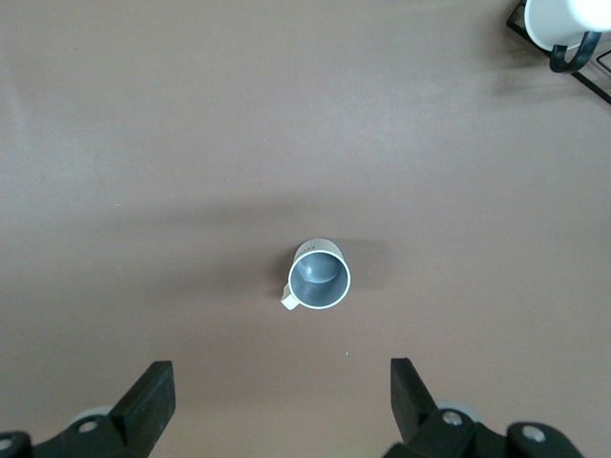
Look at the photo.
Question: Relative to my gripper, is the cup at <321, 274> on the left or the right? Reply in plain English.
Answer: right

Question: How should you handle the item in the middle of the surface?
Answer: Grip it gently by its handle or rim so it doesn't tip, slip or chip.

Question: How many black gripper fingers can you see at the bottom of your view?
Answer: There are two black gripper fingers.

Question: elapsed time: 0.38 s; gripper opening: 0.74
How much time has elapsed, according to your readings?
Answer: The elapsed time is 0.38 s.

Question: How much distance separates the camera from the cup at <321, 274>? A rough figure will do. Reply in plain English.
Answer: It's about 587mm away.

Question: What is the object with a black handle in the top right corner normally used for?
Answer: Holding drinks

